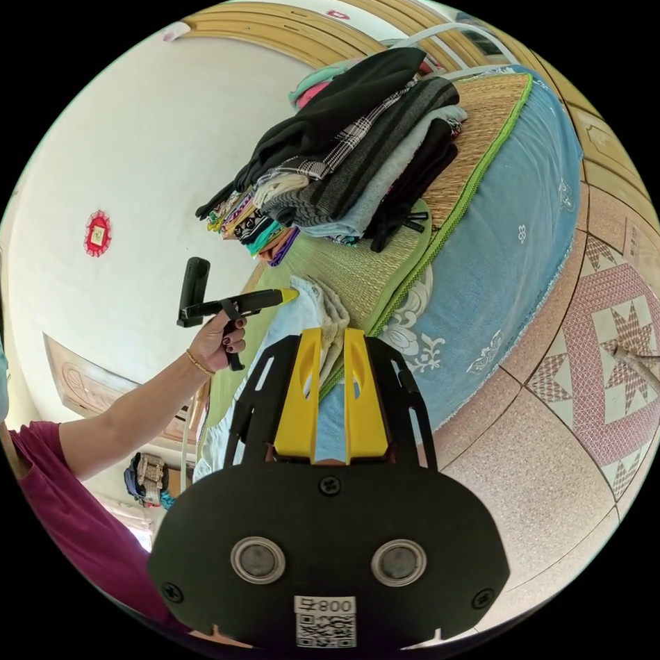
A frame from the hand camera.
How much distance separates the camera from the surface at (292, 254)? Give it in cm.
From the look of it, the surface at (292, 254) is 66.3 centimeters from the camera.
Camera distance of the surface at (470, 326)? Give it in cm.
The z-distance from the camera to the surface at (470, 326) is 23.4 centimeters.
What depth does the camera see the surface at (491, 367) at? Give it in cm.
The distance from the camera to the surface at (491, 367) comes out to 33.8 centimeters.
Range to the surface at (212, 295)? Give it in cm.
The range from the camera to the surface at (212, 295) is 115.9 centimeters.
